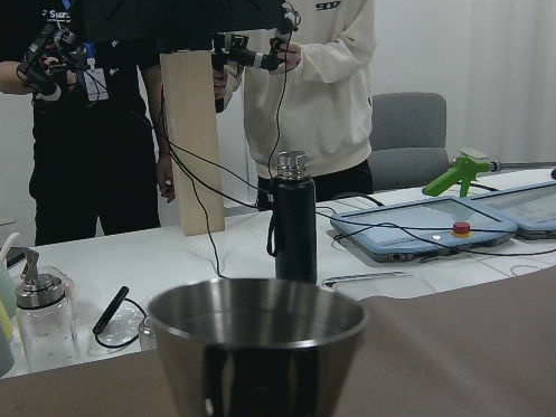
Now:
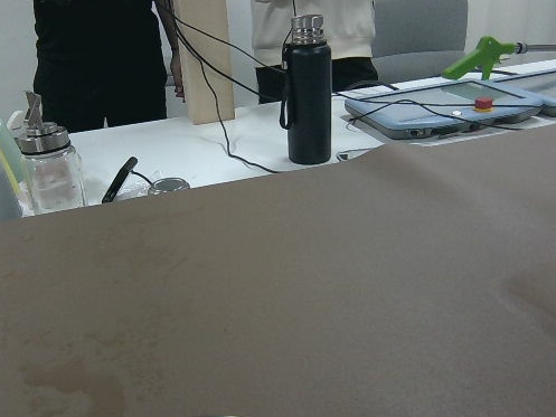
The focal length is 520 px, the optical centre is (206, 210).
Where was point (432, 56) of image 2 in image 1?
[414, 153]
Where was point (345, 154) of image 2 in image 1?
[330, 283]
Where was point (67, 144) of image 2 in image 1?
[62, 296]
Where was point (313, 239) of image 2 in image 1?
out of view
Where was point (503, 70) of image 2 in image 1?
[481, 184]
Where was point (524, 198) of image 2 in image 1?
[496, 372]
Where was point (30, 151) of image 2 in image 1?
[25, 306]
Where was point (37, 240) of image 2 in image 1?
[28, 409]
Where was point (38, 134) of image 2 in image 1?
[34, 289]
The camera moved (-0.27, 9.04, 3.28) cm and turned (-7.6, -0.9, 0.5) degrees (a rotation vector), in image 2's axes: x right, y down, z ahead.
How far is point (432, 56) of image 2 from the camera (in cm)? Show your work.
Match in image 1: (414, 153)
Lens distortion: small
Corrected for the turn = (414, 153) rotated by (7.6, 0.9, -0.5) degrees = (428, 79)
Parallax in y = 79 − 56 = 23 px
Pixels from centre = 79 − 210 = -131 px
Depth = (focal length × move down − pixels from centre × move ahead) / parallax = (520 × 9.04 − (-131) × 3.28) / 23 = (4700.8 − (-429.68)) / 23 = 5130.48 / 23 = 223.1 cm
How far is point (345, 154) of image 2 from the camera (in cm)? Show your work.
Match in image 1: (330, 283)
Lens distortion: small
Corrected for the turn = (330, 283) rotated by (7.6, 0.9, -0.5) degrees = (338, 213)
Parallax in y = 213 − 154 = 59 px
Pixels from centre = 213 − 210 = 3 px
Depth = (focal length × move down − pixels from centre × move ahead) / parallax = (520 × 9.04 − 3 × 3.28) / 59 = (4700.8 − 9.84) / 59 = 4690.96 / 59 = 79.5 cm
